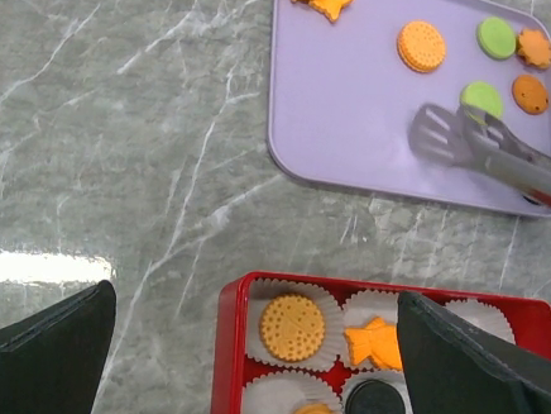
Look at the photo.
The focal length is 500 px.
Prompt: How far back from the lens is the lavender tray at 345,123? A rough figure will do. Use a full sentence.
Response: Along the camera's viewing axis, the lavender tray at 345,123 is 428mm out.

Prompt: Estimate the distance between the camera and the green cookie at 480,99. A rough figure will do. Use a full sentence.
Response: The camera sees the green cookie at 480,99 at a depth of 477mm.

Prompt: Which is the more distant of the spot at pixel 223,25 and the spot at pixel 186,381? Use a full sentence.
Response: Of the spot at pixel 223,25 and the spot at pixel 186,381, the more distant from the viewpoint is the spot at pixel 223,25.

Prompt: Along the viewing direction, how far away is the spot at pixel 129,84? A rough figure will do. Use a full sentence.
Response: Judging by eye, the spot at pixel 129,84 is 375mm from the camera.

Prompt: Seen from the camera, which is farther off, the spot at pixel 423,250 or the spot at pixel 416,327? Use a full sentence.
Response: Seen from the camera, of the spot at pixel 423,250 and the spot at pixel 416,327 the further one is the spot at pixel 423,250.

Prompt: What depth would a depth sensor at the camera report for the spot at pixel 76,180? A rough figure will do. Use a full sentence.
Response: Judging by eye, the spot at pixel 76,180 is 343mm from the camera.

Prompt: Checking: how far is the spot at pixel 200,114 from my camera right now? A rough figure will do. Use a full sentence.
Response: The image puts the spot at pixel 200,114 at a depth of 387mm.

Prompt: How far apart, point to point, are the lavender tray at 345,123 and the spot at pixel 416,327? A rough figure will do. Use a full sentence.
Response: The distance of the lavender tray at 345,123 from the spot at pixel 416,327 is about 318mm.

